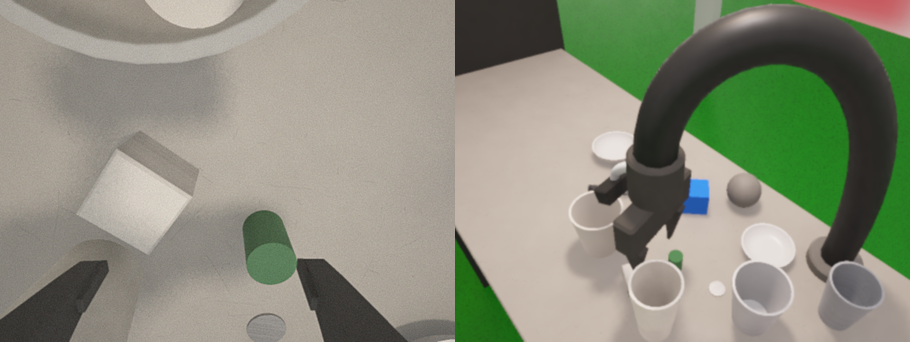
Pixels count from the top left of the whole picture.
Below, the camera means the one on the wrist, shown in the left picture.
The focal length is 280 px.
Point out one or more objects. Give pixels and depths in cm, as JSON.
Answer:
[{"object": "coin", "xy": [266, 328], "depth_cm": 18.5}, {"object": "block", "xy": [140, 192], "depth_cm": 11.4}, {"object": "cap", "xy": [268, 248], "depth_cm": 12.9}]

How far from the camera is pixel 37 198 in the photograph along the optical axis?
15.3 cm

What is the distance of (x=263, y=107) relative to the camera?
0.138m

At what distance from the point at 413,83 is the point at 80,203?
0.182 m

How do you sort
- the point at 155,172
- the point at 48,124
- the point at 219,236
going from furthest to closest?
the point at 219,236 → the point at 48,124 → the point at 155,172

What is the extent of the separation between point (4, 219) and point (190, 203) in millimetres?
106

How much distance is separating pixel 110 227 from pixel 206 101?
0.072 meters

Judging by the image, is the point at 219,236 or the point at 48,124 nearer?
the point at 48,124

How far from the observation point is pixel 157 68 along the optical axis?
131 millimetres

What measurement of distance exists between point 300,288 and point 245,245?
6.3cm

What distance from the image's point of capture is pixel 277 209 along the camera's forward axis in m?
0.157

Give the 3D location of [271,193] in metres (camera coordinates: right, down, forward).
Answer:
(0.024, 0.013, 0.154)

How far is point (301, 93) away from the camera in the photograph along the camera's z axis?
0.135 metres

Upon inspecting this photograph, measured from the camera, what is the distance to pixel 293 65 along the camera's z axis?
0.131 m

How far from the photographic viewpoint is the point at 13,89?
5.26 inches

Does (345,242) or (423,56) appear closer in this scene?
(423,56)

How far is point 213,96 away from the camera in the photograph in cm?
13.6

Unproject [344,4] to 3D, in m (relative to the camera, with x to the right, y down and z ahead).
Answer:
(0.051, -0.073, 0.123)
